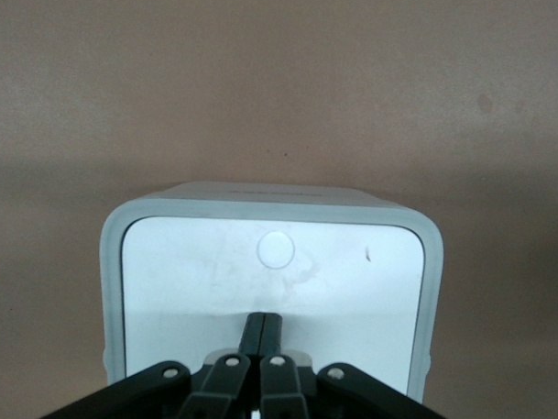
(1) Give me the depth of the spot at (377,279).
A: 14.5 cm
B: 25.8 cm
Solution: A
(2) Give me the depth of the spot at (303,82).
A: 15.3 cm
B: 24.7 cm
C: 40.0 cm
D: 9.5 cm
Solution: B
(3) Give me the depth of the spot at (194,167).
A: 11.8 cm
B: 55.8 cm
C: 25.6 cm
Solution: C
(4) Give me the depth of the spot at (93,160).
A: 25.4 cm
B: 17.3 cm
Solution: A
(5) Give me the depth of the spot at (205,223).
A: 101.6 cm
B: 27.2 cm
C: 52.6 cm
D: 14.1 cm
Solution: D
